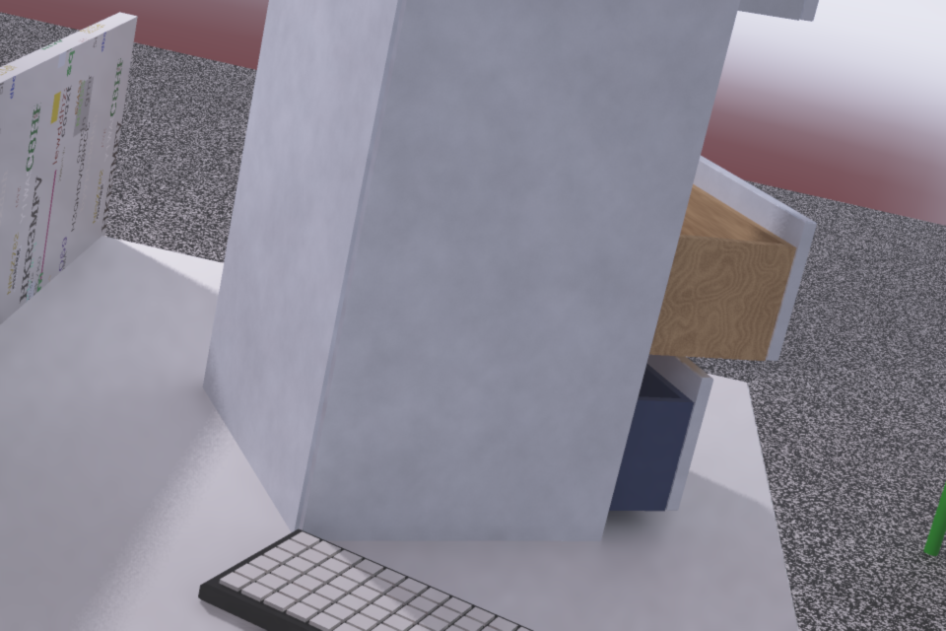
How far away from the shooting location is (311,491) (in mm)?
1320

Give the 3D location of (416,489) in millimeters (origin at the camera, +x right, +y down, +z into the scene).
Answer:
(-45, 138, 1357)

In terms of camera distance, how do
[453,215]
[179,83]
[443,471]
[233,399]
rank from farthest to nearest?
[179,83] → [233,399] → [443,471] → [453,215]

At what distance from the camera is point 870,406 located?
13.232ft

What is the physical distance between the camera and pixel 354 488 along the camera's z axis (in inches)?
52.52

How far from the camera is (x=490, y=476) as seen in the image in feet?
4.526

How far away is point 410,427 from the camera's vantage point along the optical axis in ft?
4.374

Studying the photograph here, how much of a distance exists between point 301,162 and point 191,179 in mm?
3349

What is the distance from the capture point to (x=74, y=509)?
130.3 cm

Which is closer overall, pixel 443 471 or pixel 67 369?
pixel 443 471

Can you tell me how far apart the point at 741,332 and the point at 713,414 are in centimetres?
36.3

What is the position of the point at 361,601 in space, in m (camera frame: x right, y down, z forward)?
(-0.080, 0.205, 1.225)

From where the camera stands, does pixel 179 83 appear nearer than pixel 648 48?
No

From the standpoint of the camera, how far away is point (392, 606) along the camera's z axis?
1.228 meters

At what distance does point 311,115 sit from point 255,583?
14.81 inches

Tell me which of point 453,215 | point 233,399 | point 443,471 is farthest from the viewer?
point 233,399

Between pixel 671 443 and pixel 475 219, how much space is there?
310 mm

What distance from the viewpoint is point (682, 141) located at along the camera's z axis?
1332 mm

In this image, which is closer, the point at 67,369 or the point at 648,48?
the point at 648,48

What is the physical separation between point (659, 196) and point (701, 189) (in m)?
0.248

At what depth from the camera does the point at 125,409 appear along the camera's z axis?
149.9cm

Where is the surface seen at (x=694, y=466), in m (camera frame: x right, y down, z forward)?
(0.214, 0.146, 1.654)

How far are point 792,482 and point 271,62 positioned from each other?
88.25 inches
